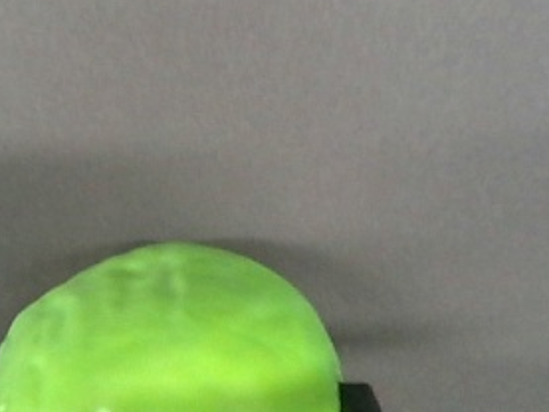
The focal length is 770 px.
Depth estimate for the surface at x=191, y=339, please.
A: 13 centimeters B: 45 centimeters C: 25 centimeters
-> A
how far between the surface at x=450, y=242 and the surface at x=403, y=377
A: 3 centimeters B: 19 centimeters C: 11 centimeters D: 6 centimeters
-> A
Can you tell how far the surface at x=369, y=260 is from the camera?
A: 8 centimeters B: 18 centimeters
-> B
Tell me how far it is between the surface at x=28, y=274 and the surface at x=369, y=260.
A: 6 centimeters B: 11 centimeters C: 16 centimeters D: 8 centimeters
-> D
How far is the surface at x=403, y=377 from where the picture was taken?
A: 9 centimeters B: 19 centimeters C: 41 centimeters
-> B
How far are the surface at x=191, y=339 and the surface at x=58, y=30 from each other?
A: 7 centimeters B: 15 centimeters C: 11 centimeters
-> A
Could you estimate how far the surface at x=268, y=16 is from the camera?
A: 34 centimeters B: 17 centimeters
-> B
